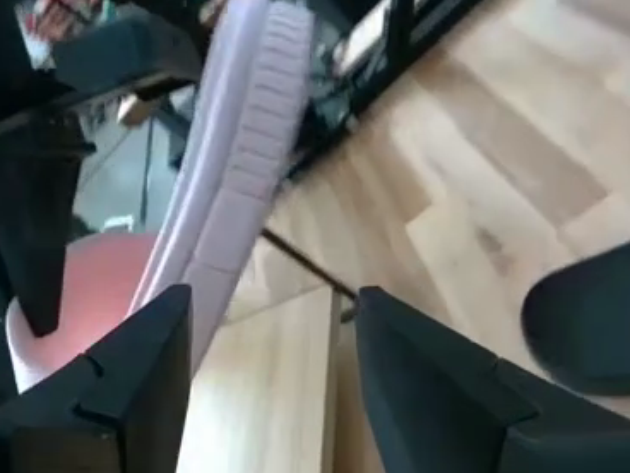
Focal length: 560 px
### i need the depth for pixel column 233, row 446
roughly 45.7 centimeters

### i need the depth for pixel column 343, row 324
roughly 51.5 centimeters

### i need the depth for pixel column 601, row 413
roughly 6.7 centimeters

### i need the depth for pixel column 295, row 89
roughly 15.1 centimeters

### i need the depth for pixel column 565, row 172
roughly 43.4 centimeters

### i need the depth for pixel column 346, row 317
roughly 51.4 centimeters

